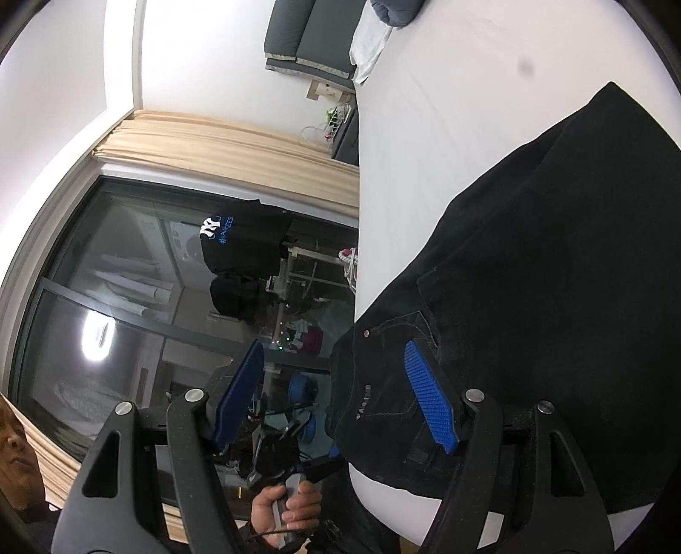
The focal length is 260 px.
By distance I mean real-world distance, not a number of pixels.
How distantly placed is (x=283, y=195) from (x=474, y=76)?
1709 mm

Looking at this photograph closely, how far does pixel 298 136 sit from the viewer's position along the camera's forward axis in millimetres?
2064

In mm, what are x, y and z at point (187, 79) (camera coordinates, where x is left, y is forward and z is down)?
(1279, 1533, -1708)

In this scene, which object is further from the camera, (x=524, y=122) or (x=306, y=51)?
(x=306, y=51)

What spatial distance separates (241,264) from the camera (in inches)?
55.61

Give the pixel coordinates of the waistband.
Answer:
[342, 379]

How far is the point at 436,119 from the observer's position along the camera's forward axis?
31.4cm

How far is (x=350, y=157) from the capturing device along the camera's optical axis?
1.790 m

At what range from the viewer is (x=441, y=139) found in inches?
11.68

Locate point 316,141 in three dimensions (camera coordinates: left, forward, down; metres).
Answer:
(0.159, 2.077, -1.160)

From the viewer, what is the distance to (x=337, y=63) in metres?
1.325

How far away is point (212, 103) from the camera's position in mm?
1786

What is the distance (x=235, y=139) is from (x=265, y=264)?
1300 mm

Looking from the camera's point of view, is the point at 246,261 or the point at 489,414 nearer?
the point at 489,414

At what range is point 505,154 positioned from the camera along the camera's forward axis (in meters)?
0.181

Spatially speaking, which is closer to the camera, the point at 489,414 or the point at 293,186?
the point at 489,414

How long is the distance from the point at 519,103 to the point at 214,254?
5.065 feet
